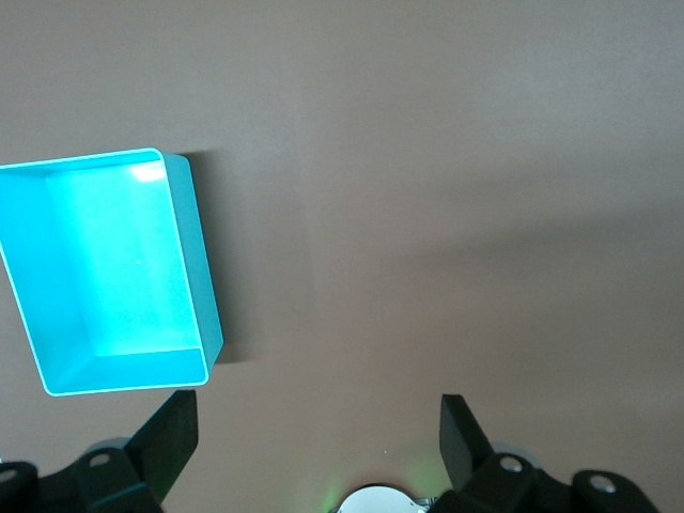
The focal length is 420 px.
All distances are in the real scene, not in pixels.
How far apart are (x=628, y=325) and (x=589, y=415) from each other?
0.16 metres

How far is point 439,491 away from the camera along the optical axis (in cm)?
72.5

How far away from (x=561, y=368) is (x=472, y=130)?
401mm

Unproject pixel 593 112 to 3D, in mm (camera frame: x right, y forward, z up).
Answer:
(342, 566, 205)

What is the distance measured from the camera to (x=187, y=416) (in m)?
0.14

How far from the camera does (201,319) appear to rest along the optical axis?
571 millimetres

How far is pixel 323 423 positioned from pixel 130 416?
331 millimetres

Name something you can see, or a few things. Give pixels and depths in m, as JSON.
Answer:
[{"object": "bin", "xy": [198, 257], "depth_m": 0.590}]

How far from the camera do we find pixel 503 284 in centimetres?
63.0

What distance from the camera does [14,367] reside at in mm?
690

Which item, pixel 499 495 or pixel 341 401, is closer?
pixel 499 495

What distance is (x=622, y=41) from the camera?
1.784 feet

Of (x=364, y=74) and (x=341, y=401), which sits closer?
(x=364, y=74)

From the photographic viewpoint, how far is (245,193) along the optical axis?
60.8 cm

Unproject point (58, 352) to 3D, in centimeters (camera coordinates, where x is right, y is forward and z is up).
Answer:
(-42.6, 60.9, -13.5)

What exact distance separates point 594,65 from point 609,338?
1.323 feet

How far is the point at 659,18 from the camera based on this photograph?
1.760ft

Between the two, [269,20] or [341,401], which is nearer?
[269,20]
